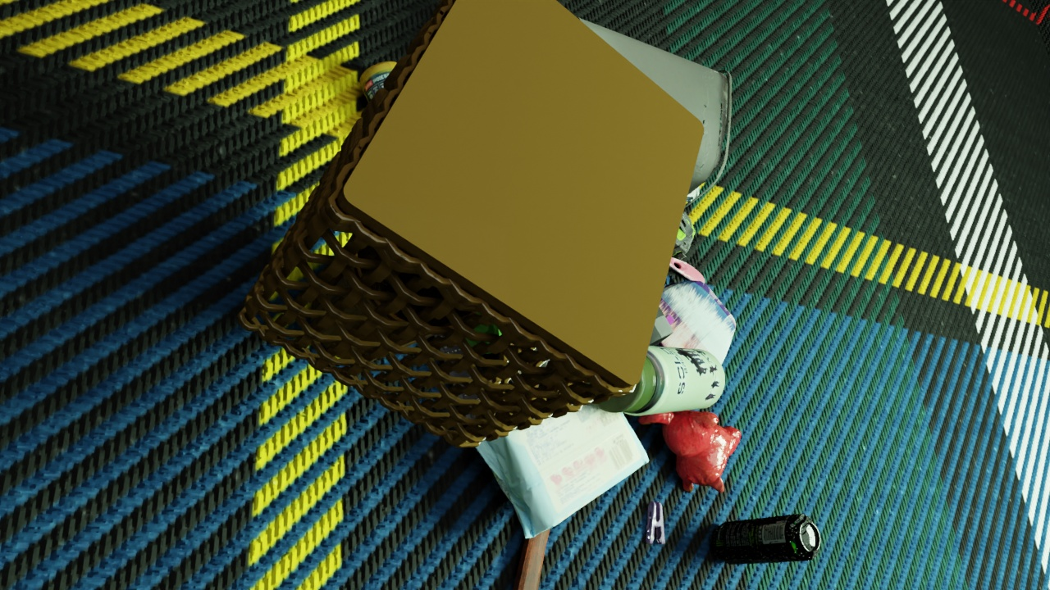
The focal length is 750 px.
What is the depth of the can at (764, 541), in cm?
91.3
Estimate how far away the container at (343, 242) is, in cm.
73.0
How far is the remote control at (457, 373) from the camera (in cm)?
83.1
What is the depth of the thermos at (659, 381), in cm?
84.5
